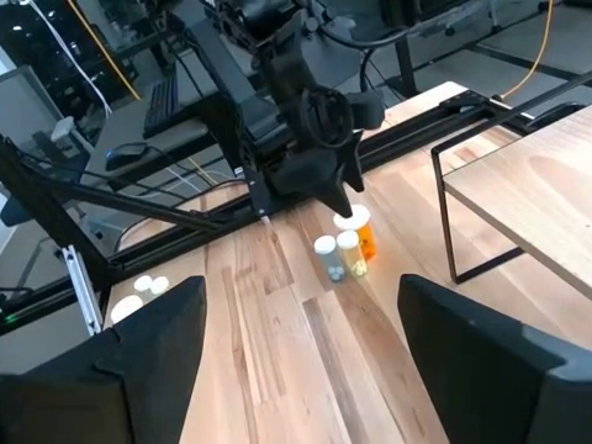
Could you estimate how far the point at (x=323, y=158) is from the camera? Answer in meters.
0.448 meters, roughly.
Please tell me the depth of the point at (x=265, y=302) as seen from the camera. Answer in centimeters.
55.2 centimeters or so.
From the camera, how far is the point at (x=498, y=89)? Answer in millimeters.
Looks like 2427 millimeters.
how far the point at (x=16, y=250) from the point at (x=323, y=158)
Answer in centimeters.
It comes to 304.6 centimeters.
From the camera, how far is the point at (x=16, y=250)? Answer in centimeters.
Its depth is about 270.9 centimeters.
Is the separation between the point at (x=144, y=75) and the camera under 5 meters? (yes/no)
Yes
